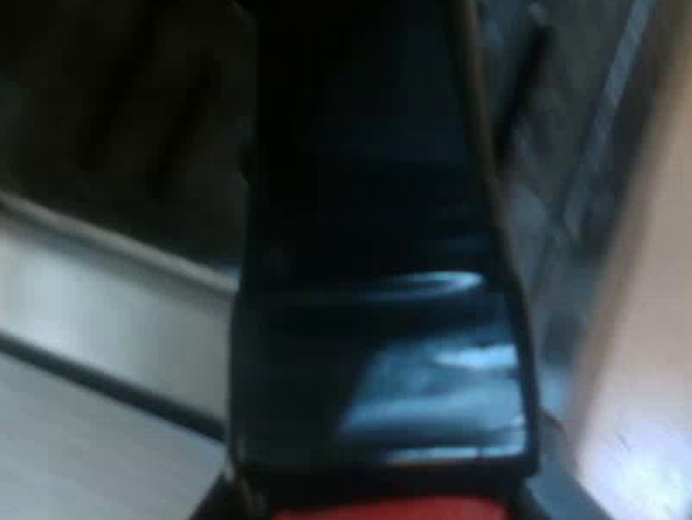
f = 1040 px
Q: how far between the surface at <290, 215> and the surface at <150, 40>
Options: 30 cm | 137 cm | 14 cm | 64 cm
A: 14 cm
Q: Check: the dark handle at <368, 185> nearer than 4 cm to camera?
Options: Yes | No
A: No
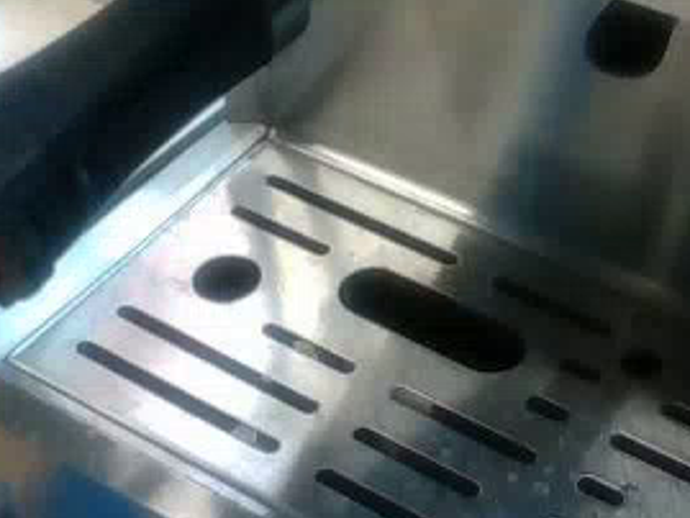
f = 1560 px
Q: how far between the drip tray at <462, 391> and the handle at <103, 108>
Options: 30 cm | 16 cm | 55 cm
A: 16 cm
Q: Check: the drip tray at <462, 391> nearer than 60 cm to camera?
Options: No | Yes
A: Yes
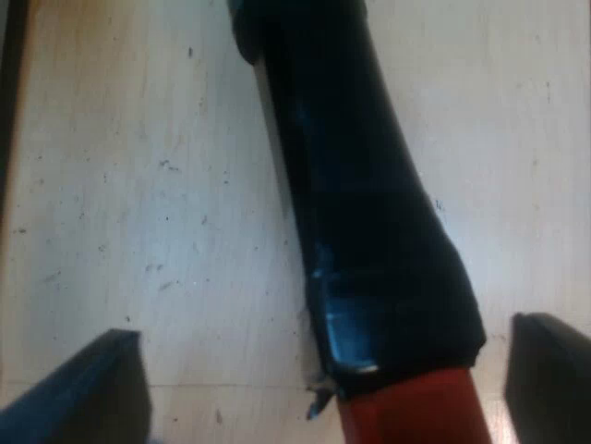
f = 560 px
Q: how far between the surface at <383, 422> and the dark handle at <360, 213>
Options: 3 cm | 5 cm
A: 3 cm
Q: Check: the dark handle at <360, 213> nearer than 4 cm to camera?
Options: Yes | No
A: No
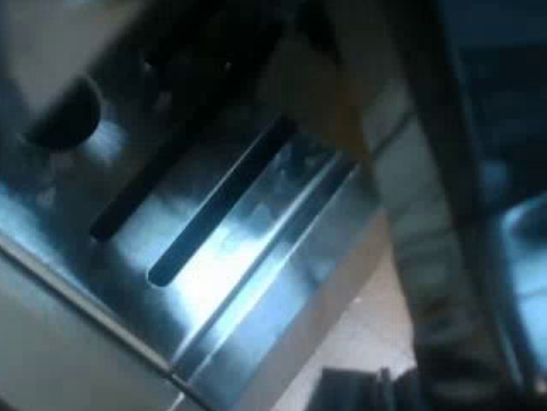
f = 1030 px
Q: how far between the surface at <353, 167> and the surface at <198, 207>
Options: 4 cm | 2 cm
A: 4 cm
Q: Check: the surface at <534, 217> nearer than 3.5 cm to camera?
Options: Yes | No
A: No
